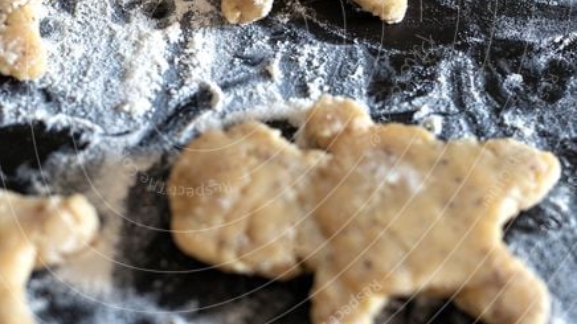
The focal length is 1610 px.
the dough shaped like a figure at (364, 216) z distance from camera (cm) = 41
